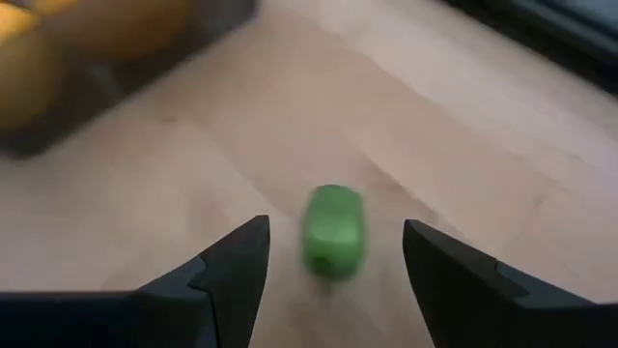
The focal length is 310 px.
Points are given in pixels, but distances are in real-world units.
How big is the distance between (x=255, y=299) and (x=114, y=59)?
5.89 inches

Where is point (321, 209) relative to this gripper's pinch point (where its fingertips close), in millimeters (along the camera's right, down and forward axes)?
(-6, -6, 10)

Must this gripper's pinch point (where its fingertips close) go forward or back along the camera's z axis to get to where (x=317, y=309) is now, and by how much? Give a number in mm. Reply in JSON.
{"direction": "forward", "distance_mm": 18}

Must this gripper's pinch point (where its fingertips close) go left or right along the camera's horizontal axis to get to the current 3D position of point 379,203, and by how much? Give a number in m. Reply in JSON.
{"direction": "right", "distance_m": 0.021}

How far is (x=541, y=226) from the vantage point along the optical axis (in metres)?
0.135

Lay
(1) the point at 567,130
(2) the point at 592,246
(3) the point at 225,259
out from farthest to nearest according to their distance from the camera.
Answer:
(1) the point at 567,130
(2) the point at 592,246
(3) the point at 225,259

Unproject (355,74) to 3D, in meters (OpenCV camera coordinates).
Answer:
(0.025, -0.056, 0.172)

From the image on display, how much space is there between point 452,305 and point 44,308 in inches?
3.10

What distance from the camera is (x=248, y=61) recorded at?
180mm

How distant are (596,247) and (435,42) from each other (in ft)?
0.415

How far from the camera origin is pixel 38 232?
14.7cm

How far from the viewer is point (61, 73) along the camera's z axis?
15.1 centimetres

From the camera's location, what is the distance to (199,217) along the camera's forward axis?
145mm

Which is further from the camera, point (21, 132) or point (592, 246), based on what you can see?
point (21, 132)

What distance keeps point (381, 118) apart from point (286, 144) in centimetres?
5.1

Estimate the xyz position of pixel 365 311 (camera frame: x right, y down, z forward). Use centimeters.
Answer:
(2.2, 5.4, 12.6)

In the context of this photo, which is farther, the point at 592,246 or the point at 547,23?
the point at 547,23

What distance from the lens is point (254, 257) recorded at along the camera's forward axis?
0.272 ft

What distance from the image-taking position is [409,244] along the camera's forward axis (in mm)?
100

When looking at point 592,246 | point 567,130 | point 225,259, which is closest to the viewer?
point 225,259

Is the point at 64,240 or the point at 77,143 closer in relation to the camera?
the point at 64,240

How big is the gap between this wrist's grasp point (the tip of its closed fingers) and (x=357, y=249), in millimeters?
12

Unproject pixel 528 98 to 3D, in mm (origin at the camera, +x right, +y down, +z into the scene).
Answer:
(112, -40, 160)

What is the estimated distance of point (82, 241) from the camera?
0.473ft

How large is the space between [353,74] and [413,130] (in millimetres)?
46

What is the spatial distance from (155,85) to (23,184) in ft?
0.270

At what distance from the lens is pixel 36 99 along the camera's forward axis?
0.152 metres
